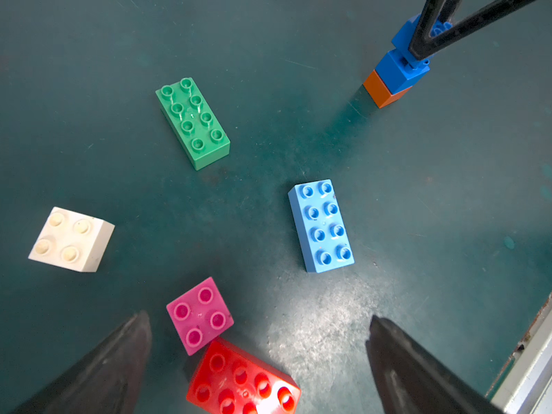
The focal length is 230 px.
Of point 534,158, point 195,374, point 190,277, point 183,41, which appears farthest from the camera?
point 534,158

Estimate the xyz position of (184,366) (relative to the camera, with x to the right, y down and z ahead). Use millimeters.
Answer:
(-60, 97, 149)

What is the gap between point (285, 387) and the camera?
0.14 meters

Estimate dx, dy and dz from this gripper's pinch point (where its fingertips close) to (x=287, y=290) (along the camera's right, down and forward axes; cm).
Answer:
(1.4, 1.0, 8.0)

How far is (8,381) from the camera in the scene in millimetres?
126

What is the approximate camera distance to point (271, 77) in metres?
0.22

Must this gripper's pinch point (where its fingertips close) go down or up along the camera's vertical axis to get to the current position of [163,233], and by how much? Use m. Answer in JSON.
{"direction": "up", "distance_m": 0.030}

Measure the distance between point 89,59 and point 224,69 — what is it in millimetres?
113

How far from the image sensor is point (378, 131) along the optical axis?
0.23 meters

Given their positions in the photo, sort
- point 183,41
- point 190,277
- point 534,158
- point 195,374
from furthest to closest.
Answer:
point 534,158 > point 183,41 > point 190,277 > point 195,374

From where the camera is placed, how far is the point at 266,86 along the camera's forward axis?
215 mm

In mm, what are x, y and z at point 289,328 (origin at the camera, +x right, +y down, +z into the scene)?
(9, 82, 170)

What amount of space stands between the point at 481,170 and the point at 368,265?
165 mm

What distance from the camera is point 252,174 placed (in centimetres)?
19.1

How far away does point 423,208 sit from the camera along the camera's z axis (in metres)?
0.22

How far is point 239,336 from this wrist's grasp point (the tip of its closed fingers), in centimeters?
7.6

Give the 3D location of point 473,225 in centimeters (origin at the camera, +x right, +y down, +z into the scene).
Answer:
(18.4, 1.6, 23.0)

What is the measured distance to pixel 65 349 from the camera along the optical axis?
0.446 feet

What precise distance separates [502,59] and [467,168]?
0.17 m

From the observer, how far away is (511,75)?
30.1cm

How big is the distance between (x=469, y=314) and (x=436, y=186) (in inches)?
4.17

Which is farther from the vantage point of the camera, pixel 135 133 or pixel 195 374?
pixel 135 133

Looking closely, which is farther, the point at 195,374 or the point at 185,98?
the point at 185,98

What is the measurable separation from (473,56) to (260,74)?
271 mm

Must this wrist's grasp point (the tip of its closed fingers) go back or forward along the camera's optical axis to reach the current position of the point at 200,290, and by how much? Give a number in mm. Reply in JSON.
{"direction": "forward", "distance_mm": 46}

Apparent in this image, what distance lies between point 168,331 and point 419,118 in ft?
0.95

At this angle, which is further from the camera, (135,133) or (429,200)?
(429,200)
